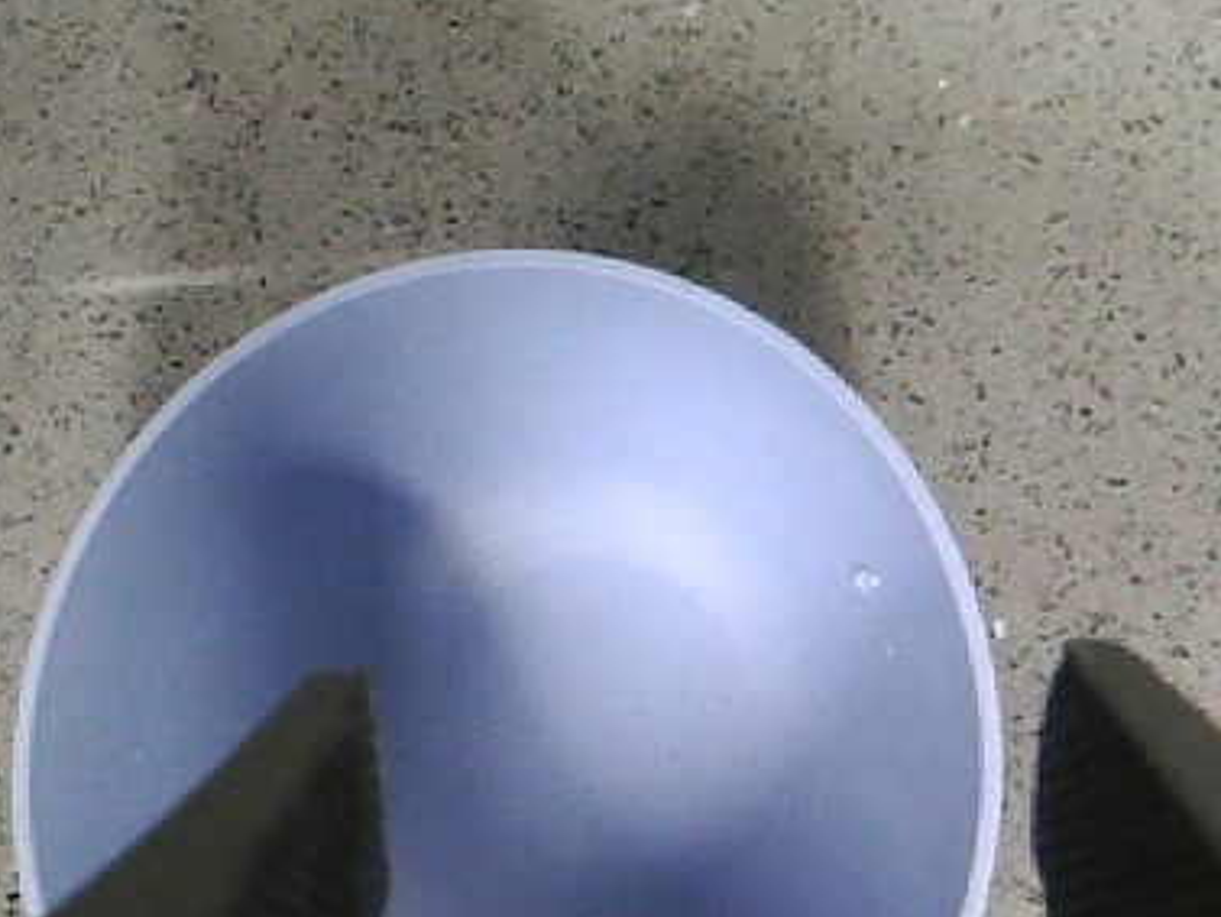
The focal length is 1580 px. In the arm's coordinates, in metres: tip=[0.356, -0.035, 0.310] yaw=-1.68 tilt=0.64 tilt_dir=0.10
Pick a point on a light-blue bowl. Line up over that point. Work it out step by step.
Light-blue bowl: at (646, 581)
Where the gripper would land: (863, 774)
Error right in the picture ≈ -0.041 m
Error up in the picture ≈ 0.036 m
Picture right, in the arm's axes = (cos(yaw), sin(yaw)) = (cos(-1.68), sin(-1.68)) = (-0.109, -0.994)
Picture up, in the arm's axes = (-sin(yaw), cos(yaw)) = (0.994, -0.109)
Move = error right × picture right + error up × picture up = -0.041 × (-0.109, -0.994) + 0.036 × (0.994, -0.109) = (0.040, 0.037) m
Goal = tip + move = (0.356, -0.035) + (0.040, 0.037) = (0.396, 0.002) m
Length of the move = √(0.040² + 0.037²) = 0.054 m
Lined up already (within 0.02 m)? 0.054 ≥ 0.02, so no
